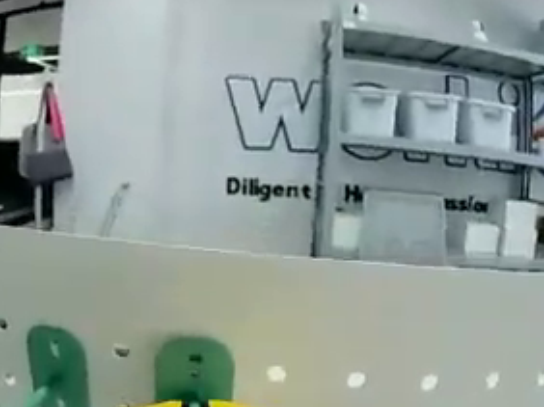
The distance between the lens and the green hook near (193, 373) is 0.12 m.
The front-to-back separation from pixel (442, 257) back to pixel (95, 49) is 0.34 m.
For pixel (242, 164) versus pixel (114, 348), the deeper object is pixel (242, 164).
